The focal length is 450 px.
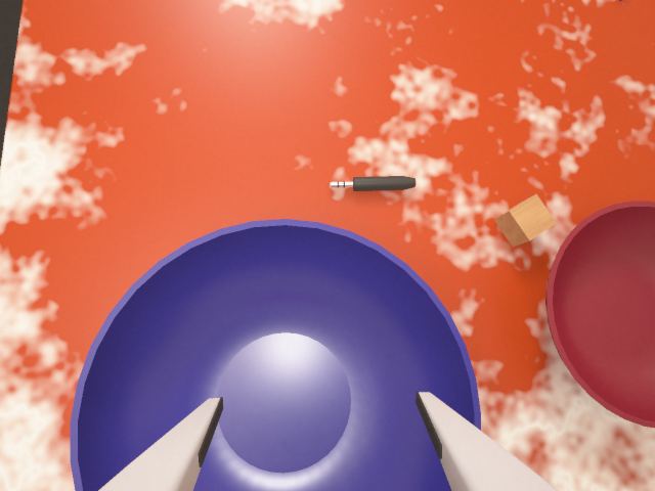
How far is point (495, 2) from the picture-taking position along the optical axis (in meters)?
0.297

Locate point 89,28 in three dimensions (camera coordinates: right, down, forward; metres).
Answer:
(-0.144, -0.131, 0.272)

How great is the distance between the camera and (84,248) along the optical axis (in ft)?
0.816

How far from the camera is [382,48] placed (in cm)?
28.5

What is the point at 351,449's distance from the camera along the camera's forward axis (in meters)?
0.236

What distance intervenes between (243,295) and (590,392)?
7.16 inches

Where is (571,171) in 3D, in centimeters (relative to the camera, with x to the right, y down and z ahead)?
(15.1, -4.6, 27.9)

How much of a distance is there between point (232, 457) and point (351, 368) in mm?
76

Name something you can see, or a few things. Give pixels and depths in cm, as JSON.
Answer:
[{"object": "block", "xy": [525, 221], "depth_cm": 25.0}, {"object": "bowl", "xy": [279, 363], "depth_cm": 24.1}, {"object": "plug", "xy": [377, 183], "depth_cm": 25.9}]

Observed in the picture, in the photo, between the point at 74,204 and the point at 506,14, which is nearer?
the point at 74,204

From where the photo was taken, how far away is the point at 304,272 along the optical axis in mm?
237

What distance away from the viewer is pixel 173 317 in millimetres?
225

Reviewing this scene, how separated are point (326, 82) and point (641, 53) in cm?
21.0

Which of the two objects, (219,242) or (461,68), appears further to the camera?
(461,68)

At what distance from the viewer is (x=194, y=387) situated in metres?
0.235

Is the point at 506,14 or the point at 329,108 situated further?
the point at 506,14

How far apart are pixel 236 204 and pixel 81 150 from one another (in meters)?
0.094

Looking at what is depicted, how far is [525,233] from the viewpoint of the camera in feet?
0.816
